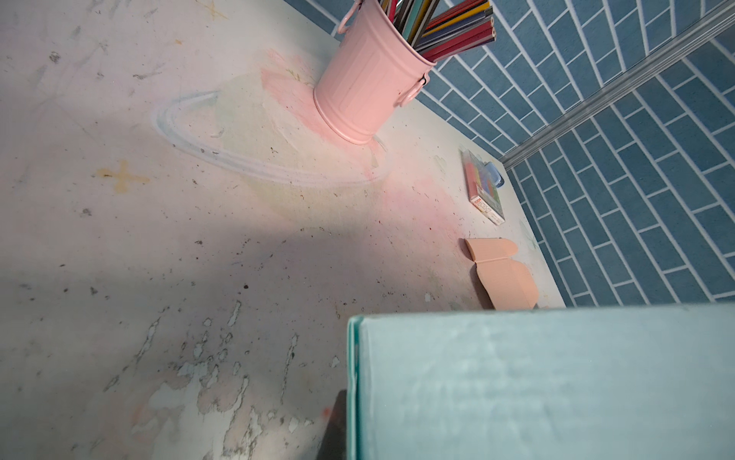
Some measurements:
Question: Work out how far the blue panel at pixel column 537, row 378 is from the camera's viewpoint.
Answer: 0.062 metres

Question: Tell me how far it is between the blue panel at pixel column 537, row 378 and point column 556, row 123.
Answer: 0.929 metres

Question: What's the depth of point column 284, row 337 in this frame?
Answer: 0.188 metres

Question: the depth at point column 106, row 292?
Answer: 0.140 metres

